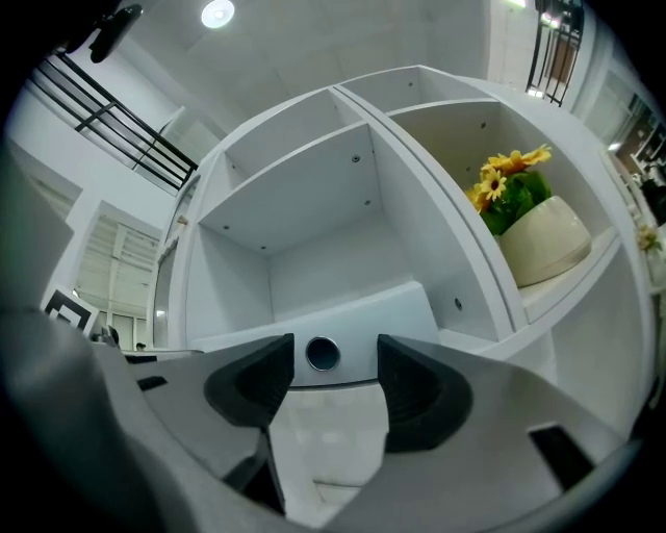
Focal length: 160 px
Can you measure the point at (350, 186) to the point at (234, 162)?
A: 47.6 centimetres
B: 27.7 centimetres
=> A
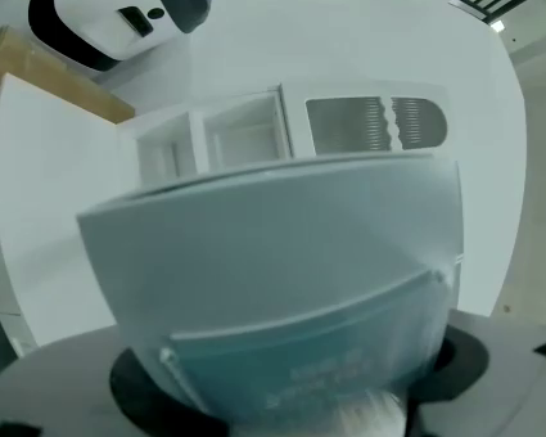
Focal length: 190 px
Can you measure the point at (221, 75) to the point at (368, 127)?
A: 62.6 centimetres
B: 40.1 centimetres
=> A
